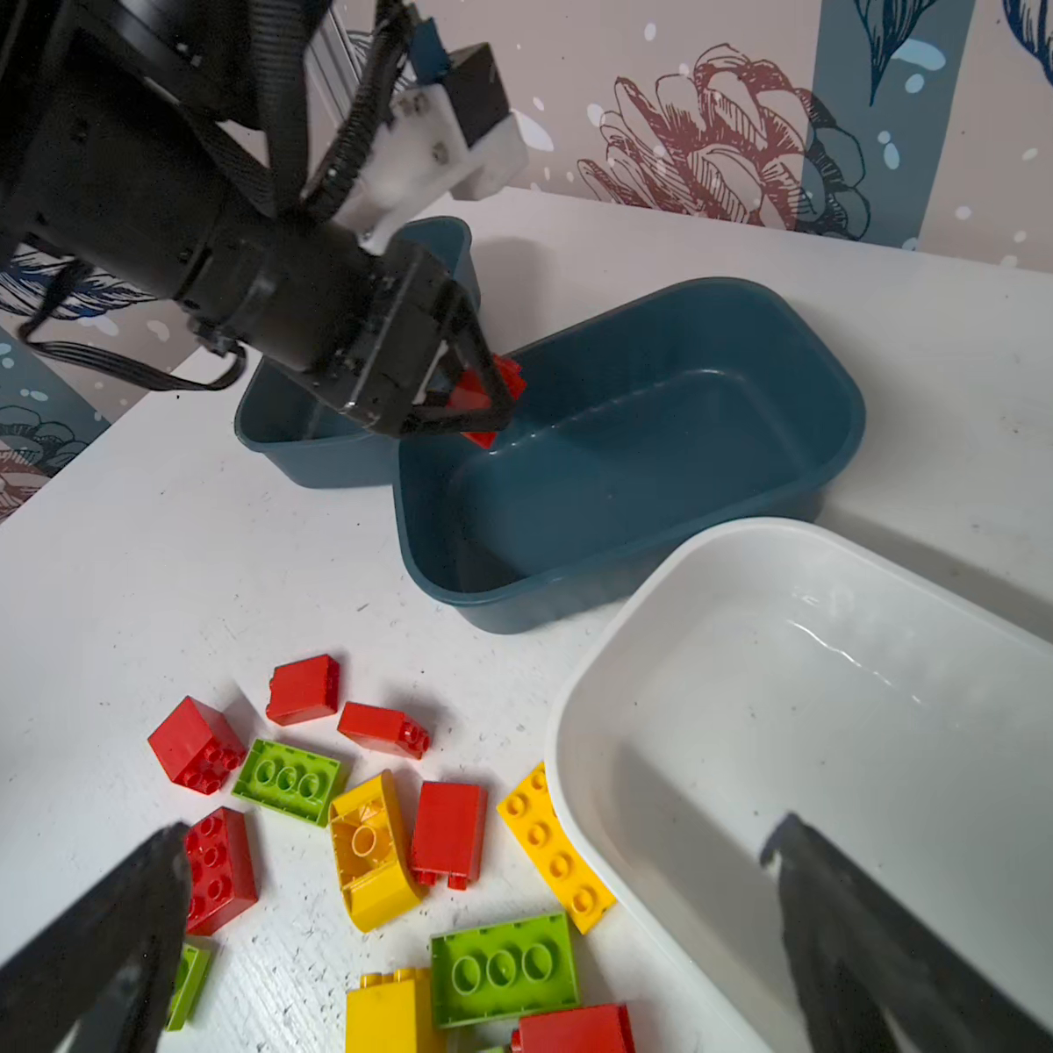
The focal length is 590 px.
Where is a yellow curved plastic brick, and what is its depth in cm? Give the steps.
Position in the image: (391, 1018)
Edges: (347, 1010), (432, 1010)
Size in the image = 432 - 347 = 85 px
Real size ≈ 3.6 cm
Depth = focal length * real size / size in the image = 590 * 3.6 / 85 = 25.0 cm
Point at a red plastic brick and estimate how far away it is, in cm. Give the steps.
Position in the image: (449, 802)
Edges: (415, 832), (482, 838)
Size in the image = sqrt((482 - 415)^2 + (838 - 832)^2) = 67 px
Real size ≈ 3.4 cm
Depth = focal length * real size / size in the image = 590 * 3.4 / 67 = 29.9 cm
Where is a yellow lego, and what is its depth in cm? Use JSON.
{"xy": [526, 809], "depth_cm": 28.6}
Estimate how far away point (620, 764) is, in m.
0.289
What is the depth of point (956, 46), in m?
0.345
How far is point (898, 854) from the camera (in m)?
0.239
